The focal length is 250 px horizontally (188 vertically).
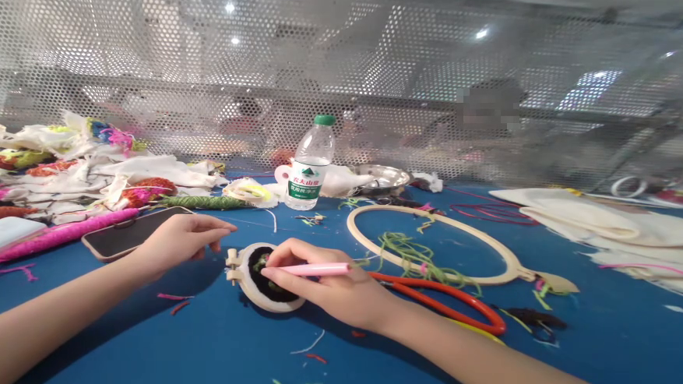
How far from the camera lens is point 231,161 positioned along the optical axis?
2.237 ft

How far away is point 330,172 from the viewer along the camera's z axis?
584mm

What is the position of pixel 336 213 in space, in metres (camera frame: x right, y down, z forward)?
(-0.011, 0.055, 0.504)

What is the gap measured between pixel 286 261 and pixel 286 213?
0.213 metres

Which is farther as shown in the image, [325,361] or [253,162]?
[253,162]

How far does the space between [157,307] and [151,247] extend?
0.278 feet

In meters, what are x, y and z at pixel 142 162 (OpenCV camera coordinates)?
(-0.404, -0.085, 0.418)

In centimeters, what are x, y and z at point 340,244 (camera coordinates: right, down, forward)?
(-0.3, 10.5, 40.4)

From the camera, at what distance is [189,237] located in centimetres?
21.8

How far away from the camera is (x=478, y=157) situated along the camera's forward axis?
1.246 m

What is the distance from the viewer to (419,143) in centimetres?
149.0

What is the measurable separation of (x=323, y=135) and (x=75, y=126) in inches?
20.22

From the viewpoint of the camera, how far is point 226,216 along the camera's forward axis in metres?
0.387

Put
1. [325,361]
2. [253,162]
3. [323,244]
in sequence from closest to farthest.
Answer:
[325,361] < [323,244] < [253,162]

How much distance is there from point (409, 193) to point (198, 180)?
515 millimetres

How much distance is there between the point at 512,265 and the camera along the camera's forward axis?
1.534 ft

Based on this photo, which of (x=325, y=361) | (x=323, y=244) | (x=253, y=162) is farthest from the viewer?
(x=253, y=162)

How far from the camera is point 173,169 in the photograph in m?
0.458

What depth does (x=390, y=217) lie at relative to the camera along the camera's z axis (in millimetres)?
543

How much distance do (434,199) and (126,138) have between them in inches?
29.69

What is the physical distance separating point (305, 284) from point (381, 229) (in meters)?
0.279
